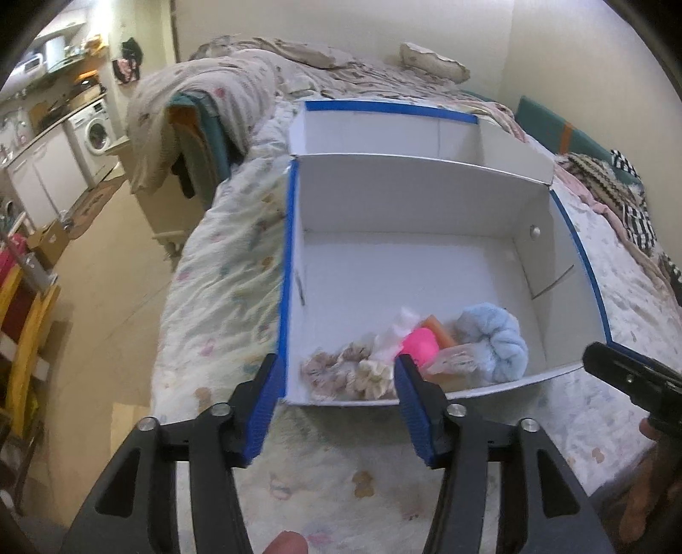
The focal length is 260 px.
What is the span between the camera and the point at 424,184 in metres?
0.27

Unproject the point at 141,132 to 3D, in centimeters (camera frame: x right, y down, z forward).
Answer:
(-50.7, -40.5, 44.0)

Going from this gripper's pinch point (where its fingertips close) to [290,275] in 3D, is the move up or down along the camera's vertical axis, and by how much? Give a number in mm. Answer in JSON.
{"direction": "up", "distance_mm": 45}

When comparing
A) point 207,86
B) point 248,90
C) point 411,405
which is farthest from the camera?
point 248,90

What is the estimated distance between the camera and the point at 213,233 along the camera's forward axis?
0.35 m

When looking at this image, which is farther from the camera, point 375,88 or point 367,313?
point 375,88

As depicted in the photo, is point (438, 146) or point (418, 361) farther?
point (438, 146)

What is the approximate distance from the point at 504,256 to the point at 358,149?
30.6 cm

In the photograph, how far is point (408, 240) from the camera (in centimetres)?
34.1

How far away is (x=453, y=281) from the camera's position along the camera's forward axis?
315mm

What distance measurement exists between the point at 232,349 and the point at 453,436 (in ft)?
0.84

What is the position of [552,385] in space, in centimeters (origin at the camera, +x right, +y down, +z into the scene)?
(28.6, 12.8, 24.7)

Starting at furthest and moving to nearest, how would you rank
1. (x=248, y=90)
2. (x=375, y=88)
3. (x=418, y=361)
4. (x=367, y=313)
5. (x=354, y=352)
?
(x=375, y=88) > (x=248, y=90) > (x=367, y=313) > (x=354, y=352) > (x=418, y=361)

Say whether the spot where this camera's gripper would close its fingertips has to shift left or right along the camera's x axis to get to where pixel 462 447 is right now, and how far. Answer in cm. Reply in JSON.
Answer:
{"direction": "right", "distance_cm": 3.4}

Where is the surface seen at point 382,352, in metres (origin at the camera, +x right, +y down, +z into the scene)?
(0.043, 0.060, 0.246)

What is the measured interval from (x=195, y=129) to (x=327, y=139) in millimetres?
252

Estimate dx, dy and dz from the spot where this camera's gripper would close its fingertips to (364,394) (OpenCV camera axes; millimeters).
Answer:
(25, 65, 106)

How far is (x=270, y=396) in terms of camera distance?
96 millimetres

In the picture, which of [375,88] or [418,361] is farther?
[375,88]

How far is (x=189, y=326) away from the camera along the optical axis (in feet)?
0.93

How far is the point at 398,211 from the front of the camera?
0.31 metres

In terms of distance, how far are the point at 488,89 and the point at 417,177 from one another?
1754 mm

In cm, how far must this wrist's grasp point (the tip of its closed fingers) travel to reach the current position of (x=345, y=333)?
15.4

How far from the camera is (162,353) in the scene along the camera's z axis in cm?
27.2

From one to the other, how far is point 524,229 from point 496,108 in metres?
0.92

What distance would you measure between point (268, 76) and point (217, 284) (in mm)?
824

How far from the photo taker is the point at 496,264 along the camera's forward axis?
0.33 metres
